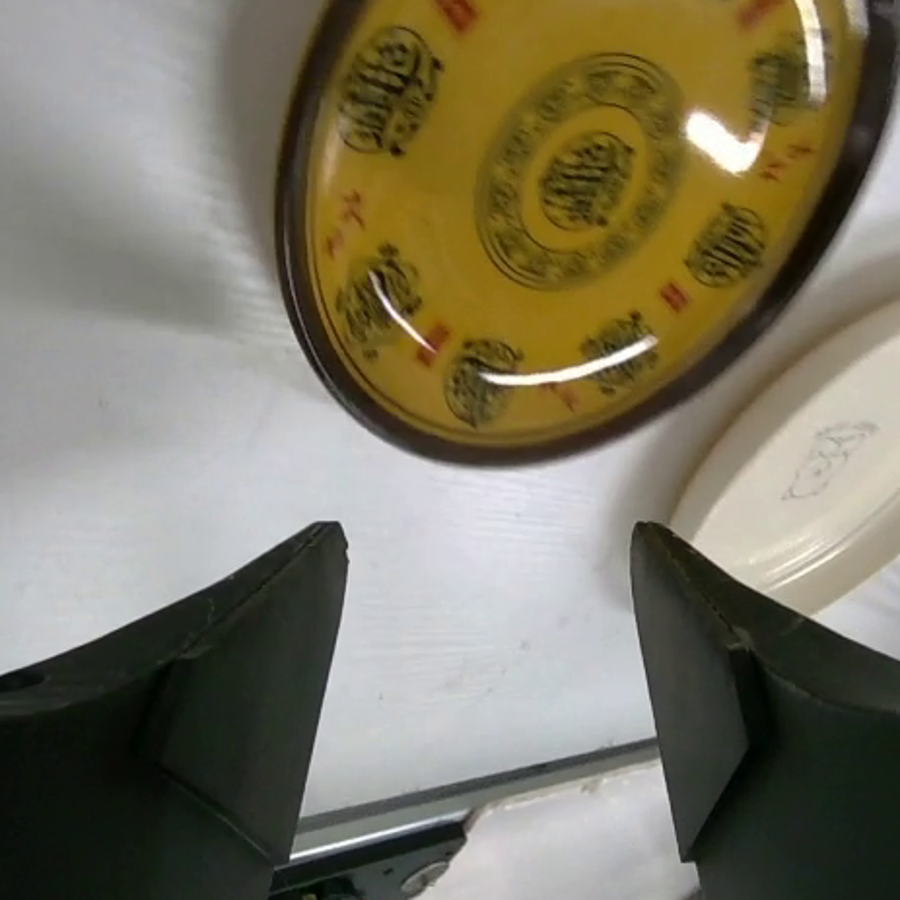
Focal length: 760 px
<question>Figure out whether the round cream plate at (832,473) lies left or right of the hand.</question>
<answer>To reach the round cream plate at (832,473), the hand has to go right.</answer>
<question>Given the gripper's current pointing direction, how far ahead of the fingertips is the round cream plate at (832,473)? In metres, please. No need to be exact.</question>
<answer>The forward distance from the fingertips along the approach axis to the round cream plate at (832,473) is 0.12 meters.</answer>
<question>What's the distance to the dark-yellow patterned plate at (560,189) from the camera position? In metres, please. No need to be exact.</question>
<answer>In camera coordinates, the dark-yellow patterned plate at (560,189) has a depth of 0.17 meters.</answer>
<question>In image terms, is the dark-yellow patterned plate at (560,189) left of the end effector? Return a boolean.</question>
<answer>false</answer>
